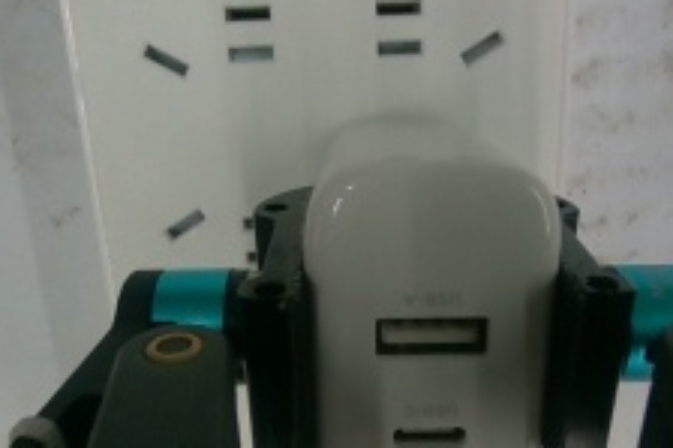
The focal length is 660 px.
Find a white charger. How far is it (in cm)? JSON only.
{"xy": [434, 220], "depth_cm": 7.4}
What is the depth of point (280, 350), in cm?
7.4
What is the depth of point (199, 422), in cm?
6.1
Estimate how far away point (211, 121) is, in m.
0.11
